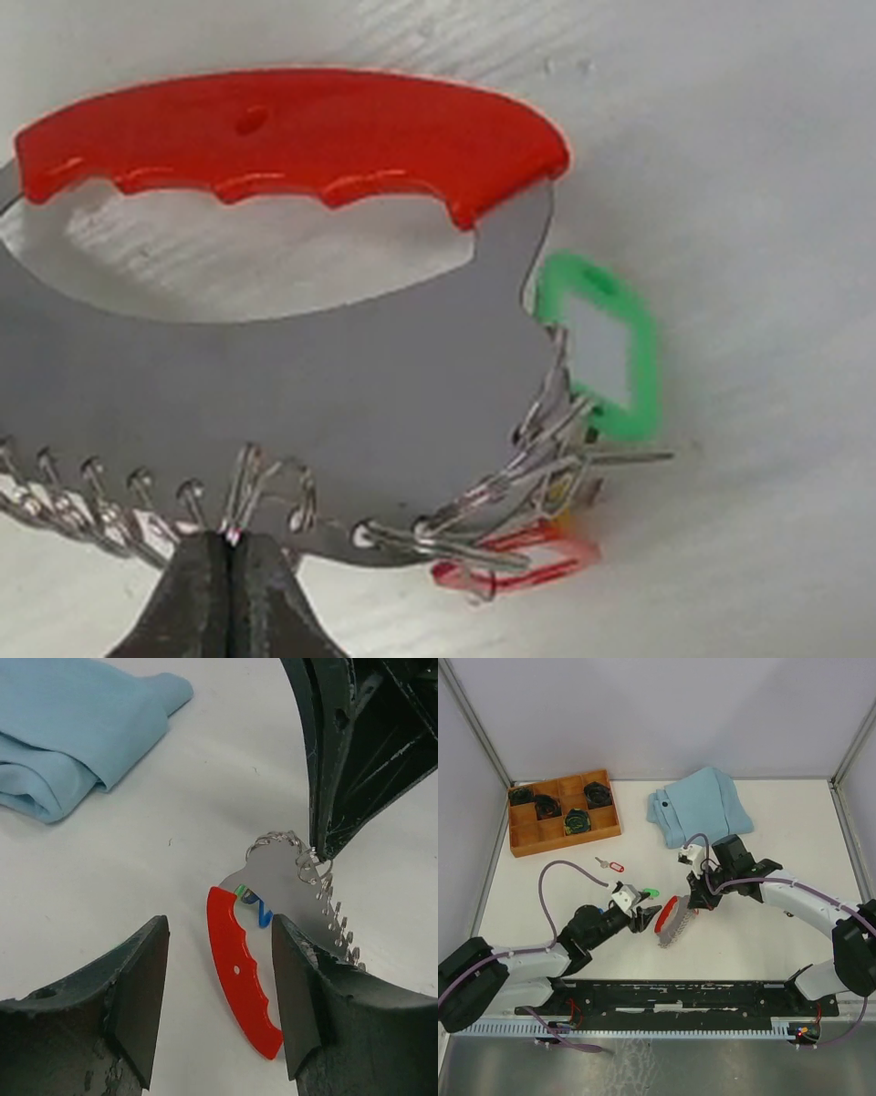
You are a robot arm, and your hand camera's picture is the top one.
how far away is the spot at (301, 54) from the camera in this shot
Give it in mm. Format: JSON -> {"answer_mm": 233}
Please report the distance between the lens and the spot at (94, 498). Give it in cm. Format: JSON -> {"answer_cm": 16.6}
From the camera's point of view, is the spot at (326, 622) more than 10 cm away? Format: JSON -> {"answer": true}
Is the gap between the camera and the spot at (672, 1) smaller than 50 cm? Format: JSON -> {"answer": true}
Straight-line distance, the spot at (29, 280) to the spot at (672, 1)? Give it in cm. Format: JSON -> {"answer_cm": 12.4}
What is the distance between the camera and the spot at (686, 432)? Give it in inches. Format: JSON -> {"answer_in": 8.8}
